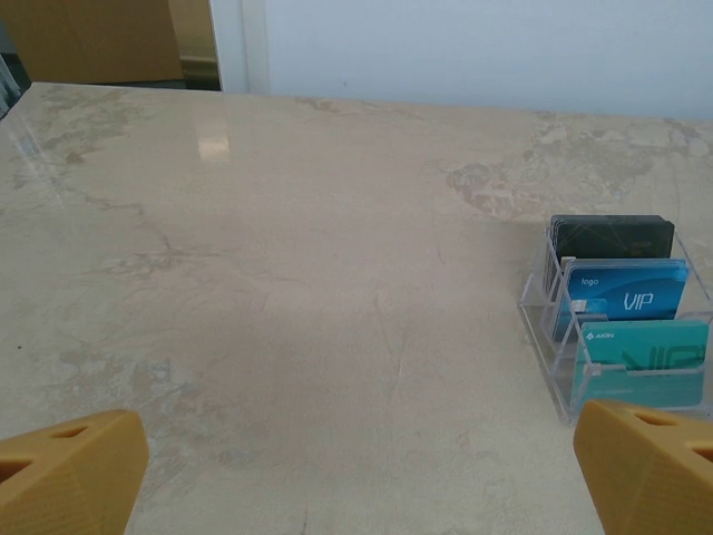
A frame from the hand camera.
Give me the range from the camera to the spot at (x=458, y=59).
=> 0.549 m
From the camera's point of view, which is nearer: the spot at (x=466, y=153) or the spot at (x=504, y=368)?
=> the spot at (x=504, y=368)
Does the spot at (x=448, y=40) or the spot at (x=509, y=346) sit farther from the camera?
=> the spot at (x=448, y=40)
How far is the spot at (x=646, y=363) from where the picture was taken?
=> 0.277 m
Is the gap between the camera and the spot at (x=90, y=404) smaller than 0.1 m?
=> no
